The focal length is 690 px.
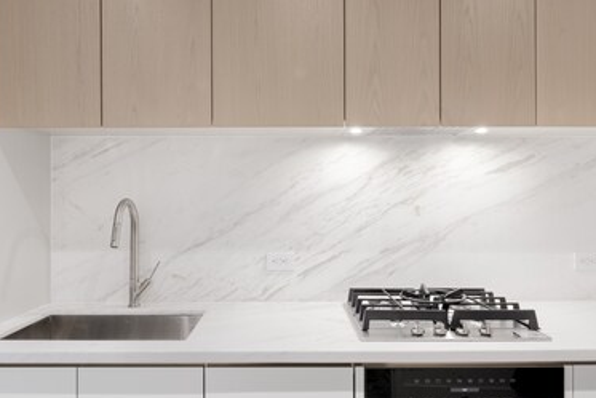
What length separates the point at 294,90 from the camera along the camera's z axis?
89.9 inches

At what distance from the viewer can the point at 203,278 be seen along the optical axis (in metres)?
2.71

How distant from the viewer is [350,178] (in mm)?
2718

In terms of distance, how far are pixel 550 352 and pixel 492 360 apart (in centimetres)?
16

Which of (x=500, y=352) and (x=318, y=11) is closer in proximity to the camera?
(x=500, y=352)

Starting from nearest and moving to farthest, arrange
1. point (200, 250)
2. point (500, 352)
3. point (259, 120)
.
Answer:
point (500, 352) → point (259, 120) → point (200, 250)

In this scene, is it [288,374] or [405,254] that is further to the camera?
[405,254]

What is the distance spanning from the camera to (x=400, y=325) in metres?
2.11

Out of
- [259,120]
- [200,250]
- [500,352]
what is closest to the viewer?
[500,352]

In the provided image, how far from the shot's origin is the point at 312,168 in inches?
107

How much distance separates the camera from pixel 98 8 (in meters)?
2.27

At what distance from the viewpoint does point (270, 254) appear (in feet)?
8.89

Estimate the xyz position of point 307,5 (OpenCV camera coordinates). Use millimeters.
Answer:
(31, -636, 2284)

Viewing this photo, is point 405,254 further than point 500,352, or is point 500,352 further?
point 405,254

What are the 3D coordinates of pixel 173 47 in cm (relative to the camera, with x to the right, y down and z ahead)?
(-41, -50, 227)

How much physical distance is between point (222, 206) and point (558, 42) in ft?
4.39

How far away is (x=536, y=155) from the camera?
2.72 m

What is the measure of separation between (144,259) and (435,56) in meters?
1.33

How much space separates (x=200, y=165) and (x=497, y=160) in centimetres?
116

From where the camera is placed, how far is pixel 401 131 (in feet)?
8.47

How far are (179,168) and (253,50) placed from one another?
2.10ft

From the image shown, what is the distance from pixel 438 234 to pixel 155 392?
1.29 meters

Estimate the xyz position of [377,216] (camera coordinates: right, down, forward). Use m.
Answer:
(0.31, 0.07, 2.72)
